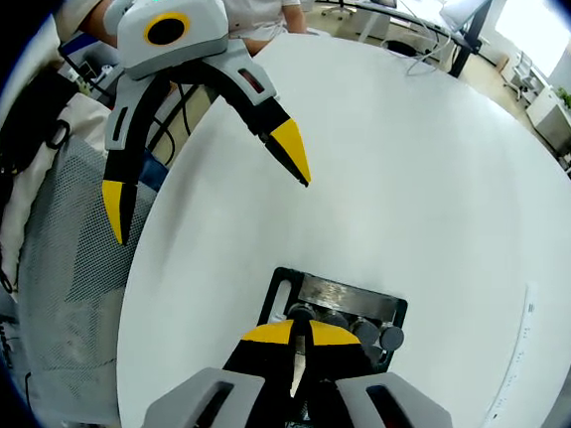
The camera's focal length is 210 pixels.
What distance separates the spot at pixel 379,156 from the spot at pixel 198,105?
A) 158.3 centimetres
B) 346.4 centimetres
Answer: A) 158.3 centimetres
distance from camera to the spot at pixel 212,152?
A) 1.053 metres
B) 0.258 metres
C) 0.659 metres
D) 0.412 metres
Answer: B) 0.258 metres
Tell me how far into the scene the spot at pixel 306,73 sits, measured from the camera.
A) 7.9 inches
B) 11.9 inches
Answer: B) 11.9 inches
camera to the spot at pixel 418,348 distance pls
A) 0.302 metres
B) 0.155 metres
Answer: B) 0.155 metres
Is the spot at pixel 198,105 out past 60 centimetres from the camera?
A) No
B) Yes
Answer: B) Yes
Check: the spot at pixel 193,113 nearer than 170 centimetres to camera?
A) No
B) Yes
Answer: B) Yes
